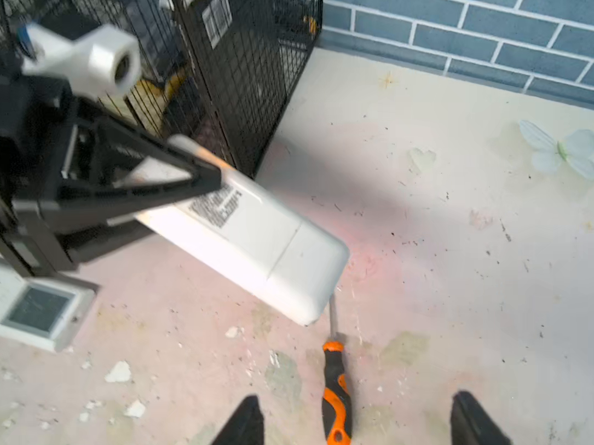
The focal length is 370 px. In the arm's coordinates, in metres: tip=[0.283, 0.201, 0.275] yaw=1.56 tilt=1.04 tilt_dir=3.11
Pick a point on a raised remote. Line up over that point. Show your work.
Raised remote: pixel (261, 249)
Going straight down, the gripper lands at: (339, 443)
Offset right in the picture ≈ -0.044 m
Offset up in the picture ≈ 0.081 m
Picture right, in the arm's axes = (cos(yaw), sin(yaw)) = (cos(1.56), sin(1.56)) = (0.011, 1.000)
Picture up, in the arm's axes = (-sin(yaw), cos(yaw)) = (-1.000, 0.011)
Move = offset right × picture right + offset up × picture up = -0.044 × (0.011, 1.000) + 0.081 × (-1.000, 0.011) = (-0.081, -0.043) m
Target = tip + move = (0.283, 0.201) + (-0.081, -0.043) = (0.202, 0.158) m
Distance to move = √((-0.081)² + (-0.043)²) = 0.092 m
Lined up already (within 0.02 m)? 0.092 ≥ 0.02, so no
